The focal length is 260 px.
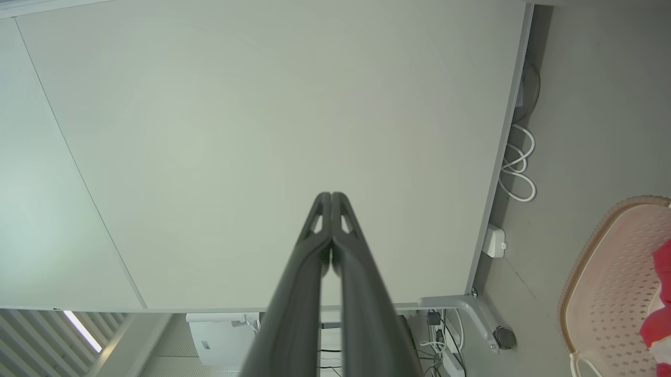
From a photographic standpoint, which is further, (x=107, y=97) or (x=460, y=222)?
(x=460, y=222)

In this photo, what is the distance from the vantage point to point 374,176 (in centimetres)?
69.8

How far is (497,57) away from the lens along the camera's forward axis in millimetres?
570

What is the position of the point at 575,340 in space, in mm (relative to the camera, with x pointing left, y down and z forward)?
(-384, 245, 380)

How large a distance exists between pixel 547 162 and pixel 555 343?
1.449 ft

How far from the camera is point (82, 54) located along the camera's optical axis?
1.810ft

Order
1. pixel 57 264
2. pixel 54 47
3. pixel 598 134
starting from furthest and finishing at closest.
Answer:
1. pixel 57 264
2. pixel 54 47
3. pixel 598 134

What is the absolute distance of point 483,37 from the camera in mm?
553

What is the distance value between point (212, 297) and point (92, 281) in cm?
42.5

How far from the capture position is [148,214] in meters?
0.742

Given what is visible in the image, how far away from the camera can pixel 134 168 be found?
67.7cm

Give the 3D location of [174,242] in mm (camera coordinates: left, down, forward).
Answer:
(494, 175, 789)

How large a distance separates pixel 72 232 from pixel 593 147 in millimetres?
1391

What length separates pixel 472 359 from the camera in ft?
3.331

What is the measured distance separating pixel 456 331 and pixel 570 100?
1.060m

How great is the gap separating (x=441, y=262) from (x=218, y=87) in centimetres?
82.1

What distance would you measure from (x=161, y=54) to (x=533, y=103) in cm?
89.9

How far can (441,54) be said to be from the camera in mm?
568

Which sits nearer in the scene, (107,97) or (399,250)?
(107,97)

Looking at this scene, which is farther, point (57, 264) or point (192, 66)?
point (57, 264)

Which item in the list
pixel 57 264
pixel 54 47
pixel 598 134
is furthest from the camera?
pixel 57 264

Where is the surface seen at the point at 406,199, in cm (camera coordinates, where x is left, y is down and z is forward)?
(-20.8, 3.9, 73.0)

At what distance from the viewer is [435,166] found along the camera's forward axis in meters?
0.685
